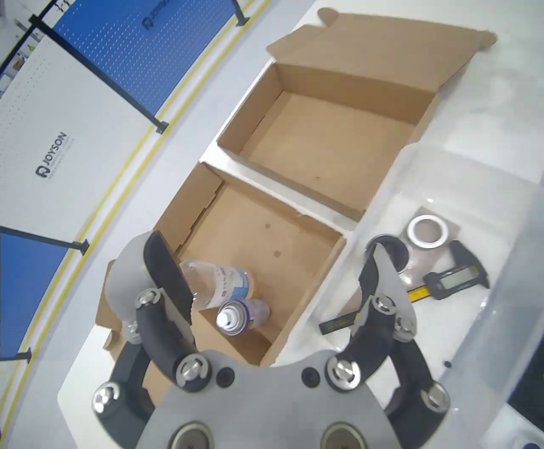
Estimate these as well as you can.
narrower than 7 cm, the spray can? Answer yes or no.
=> yes
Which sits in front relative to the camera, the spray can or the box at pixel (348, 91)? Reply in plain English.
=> Going with the spray can.
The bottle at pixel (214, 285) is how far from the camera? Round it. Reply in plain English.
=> Around 26 cm.
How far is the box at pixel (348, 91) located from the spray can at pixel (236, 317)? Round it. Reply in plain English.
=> Approximately 43 cm.
